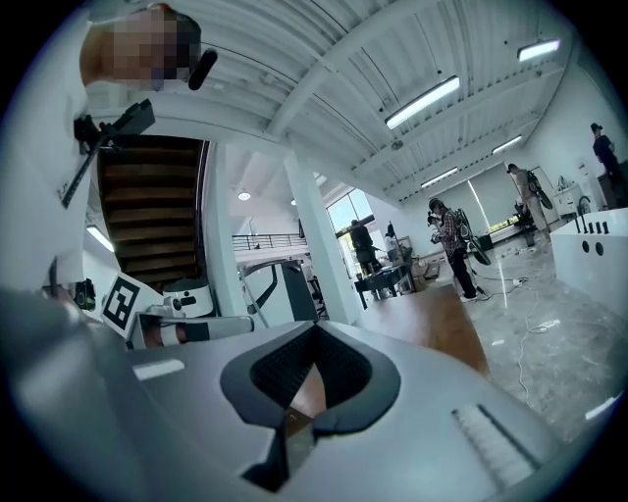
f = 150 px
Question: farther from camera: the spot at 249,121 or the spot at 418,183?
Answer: the spot at 418,183

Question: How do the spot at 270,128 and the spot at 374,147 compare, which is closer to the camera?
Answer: the spot at 270,128

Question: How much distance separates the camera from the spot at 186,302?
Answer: approx. 1.16 m

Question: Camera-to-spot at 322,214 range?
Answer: approx. 1.54 m

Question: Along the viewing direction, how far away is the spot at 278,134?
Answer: approx. 1.44 m

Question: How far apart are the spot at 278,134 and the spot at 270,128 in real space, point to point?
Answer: approx. 0.12 m

